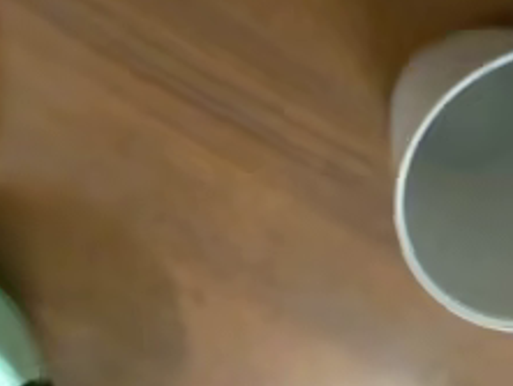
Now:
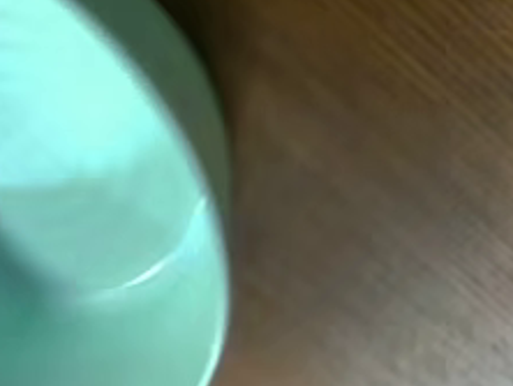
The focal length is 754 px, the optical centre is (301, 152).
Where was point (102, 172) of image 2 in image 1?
out of view
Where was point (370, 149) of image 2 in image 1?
[113, 329]
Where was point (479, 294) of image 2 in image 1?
out of view
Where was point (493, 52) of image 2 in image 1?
[159, 271]
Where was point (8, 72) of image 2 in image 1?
out of view
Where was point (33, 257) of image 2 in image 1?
out of view
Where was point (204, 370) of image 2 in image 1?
out of view
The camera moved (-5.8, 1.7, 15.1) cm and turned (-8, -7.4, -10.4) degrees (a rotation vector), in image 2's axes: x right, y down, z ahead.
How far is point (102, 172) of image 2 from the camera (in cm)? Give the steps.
Same point in image 1: out of view, so can't triangulate
Depth by eye ≈ 17.1 cm
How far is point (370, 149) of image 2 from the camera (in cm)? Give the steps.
Same point in image 1: (113, 329)
Lens distortion: small
With the camera's turn undone = (113, 329) rotated by (8, 7.4, 10.4) degrees = (198, 192)
Shift in x = 198 - 370 = -172 px
Pixels from centre = 198 - 301 = -103 px
Depth = (focal length × move right - pixels from centre × move ahead) / shift = (754 × (-5.8) - (-103) × 15.1) / (-172) = (-4373.2 - (-1555.3)) / (-172) = -2817.9 / (-172) = 16.4 cm
